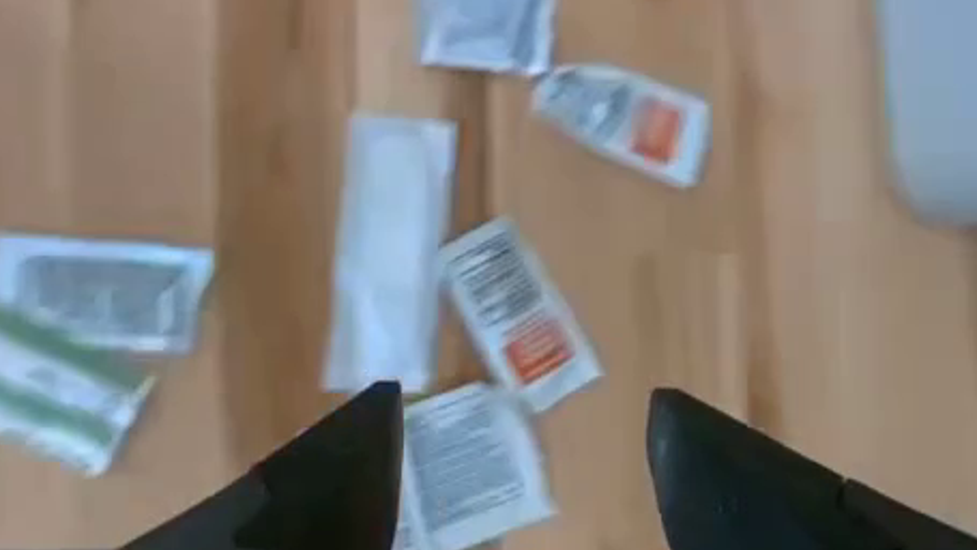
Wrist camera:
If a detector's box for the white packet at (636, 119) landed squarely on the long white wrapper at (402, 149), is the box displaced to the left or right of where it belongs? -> Left
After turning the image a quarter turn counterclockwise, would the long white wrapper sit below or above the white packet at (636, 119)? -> Below
